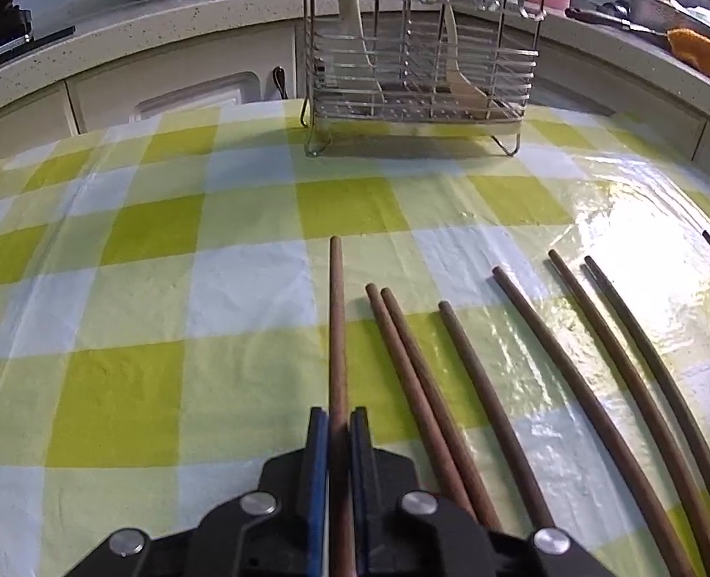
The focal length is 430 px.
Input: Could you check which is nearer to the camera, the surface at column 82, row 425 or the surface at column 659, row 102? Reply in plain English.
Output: The surface at column 82, row 425 is closer to the camera.
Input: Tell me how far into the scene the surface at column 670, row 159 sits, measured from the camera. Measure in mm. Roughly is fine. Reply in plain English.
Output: It's roughly 370 millimetres from the lens.
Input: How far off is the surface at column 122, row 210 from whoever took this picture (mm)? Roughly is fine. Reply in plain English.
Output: Roughly 239 millimetres from the viewpoint.
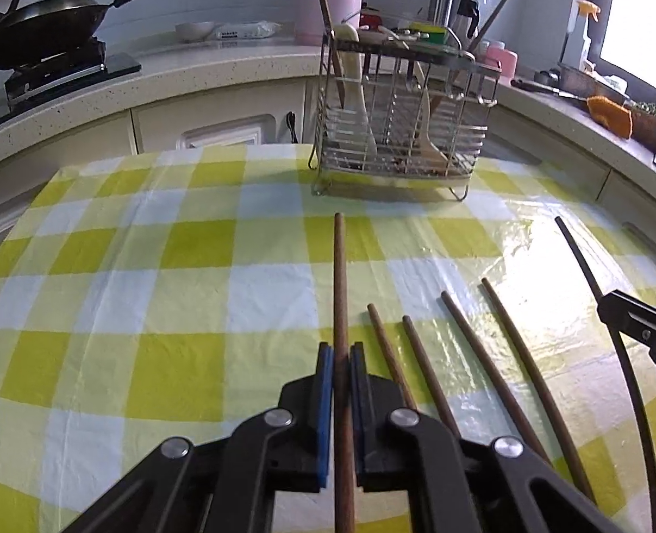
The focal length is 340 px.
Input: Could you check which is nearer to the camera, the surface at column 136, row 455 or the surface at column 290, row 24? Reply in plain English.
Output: The surface at column 136, row 455 is closer to the camera.
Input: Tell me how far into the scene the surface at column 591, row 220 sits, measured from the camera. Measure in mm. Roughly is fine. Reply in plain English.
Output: It's roughly 351 millimetres from the lens.
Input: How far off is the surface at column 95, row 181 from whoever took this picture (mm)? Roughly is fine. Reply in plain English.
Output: Roughly 320 millimetres from the viewpoint.
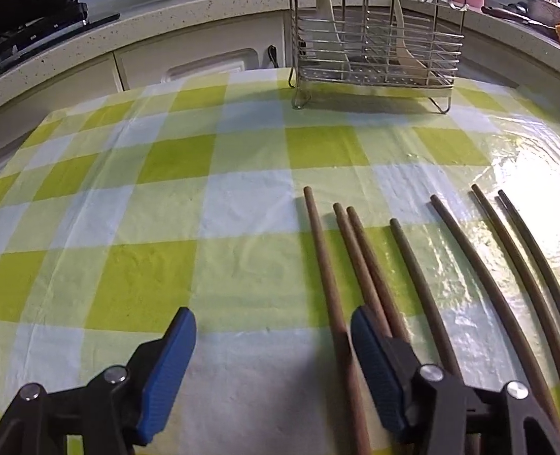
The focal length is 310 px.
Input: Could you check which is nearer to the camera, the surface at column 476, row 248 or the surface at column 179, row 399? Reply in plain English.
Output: The surface at column 179, row 399 is closer to the camera.
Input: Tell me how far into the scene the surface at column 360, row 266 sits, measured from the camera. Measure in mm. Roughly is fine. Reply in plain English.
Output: It's roughly 152 millimetres from the lens.
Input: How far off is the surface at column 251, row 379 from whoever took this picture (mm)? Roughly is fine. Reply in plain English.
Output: Roughly 119 millimetres from the viewpoint.
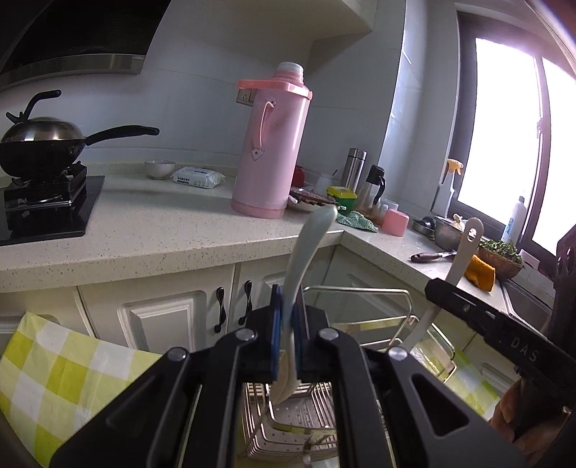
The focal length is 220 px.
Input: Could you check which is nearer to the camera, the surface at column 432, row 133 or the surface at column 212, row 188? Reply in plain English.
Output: The surface at column 212, row 188 is closer to the camera.
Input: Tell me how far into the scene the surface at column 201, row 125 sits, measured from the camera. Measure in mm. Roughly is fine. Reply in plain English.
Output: It's roughly 751 millimetres from the lens.
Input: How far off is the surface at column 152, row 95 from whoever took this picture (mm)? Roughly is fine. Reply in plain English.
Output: Roughly 566 millimetres from the viewpoint.
